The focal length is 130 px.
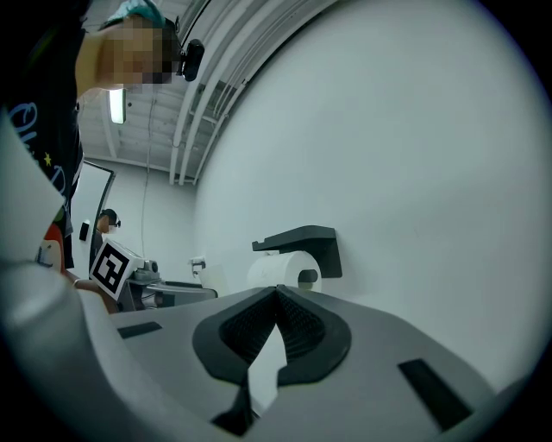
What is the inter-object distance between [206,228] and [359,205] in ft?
3.990

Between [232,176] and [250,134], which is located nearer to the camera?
[250,134]

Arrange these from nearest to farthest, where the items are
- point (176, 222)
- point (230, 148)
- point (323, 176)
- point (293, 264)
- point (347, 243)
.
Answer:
point (293, 264), point (347, 243), point (323, 176), point (230, 148), point (176, 222)

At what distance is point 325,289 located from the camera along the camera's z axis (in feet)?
0.815

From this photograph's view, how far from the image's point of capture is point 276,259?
0.686ft

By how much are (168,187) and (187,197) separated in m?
0.414

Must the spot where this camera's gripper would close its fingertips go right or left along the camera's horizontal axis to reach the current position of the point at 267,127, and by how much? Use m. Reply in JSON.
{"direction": "left", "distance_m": 0.034}

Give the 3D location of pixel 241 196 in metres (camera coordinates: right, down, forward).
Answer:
(-0.173, -0.116, 0.612)

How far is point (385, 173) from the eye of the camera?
0.186 meters

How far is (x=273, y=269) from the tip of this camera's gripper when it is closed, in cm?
9.1

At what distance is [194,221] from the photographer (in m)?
1.866

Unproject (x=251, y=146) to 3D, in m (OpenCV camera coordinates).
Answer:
(-0.132, -0.384, 0.618)

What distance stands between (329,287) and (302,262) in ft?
0.347

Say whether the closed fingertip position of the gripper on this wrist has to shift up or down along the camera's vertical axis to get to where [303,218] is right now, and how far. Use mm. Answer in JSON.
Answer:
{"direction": "up", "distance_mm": 57}

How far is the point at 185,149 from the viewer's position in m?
1.459

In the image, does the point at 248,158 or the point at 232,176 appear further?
the point at 232,176

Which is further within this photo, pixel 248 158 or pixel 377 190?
pixel 248 158

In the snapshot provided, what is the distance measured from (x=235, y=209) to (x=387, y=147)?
2.076ft

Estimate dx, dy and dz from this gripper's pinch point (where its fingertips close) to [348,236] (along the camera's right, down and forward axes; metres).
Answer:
(0.145, -0.021, 0.124)

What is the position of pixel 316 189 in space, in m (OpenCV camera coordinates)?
(0.095, -0.073, 0.298)

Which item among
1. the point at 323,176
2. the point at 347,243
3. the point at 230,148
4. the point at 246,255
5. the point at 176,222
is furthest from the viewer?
the point at 176,222

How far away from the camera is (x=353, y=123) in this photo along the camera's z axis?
0.772ft

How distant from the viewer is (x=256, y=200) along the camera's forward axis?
1.630 ft

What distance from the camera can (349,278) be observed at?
0.709ft

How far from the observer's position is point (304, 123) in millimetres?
351

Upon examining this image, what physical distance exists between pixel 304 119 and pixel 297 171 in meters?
0.188

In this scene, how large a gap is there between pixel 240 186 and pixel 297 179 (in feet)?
1.250
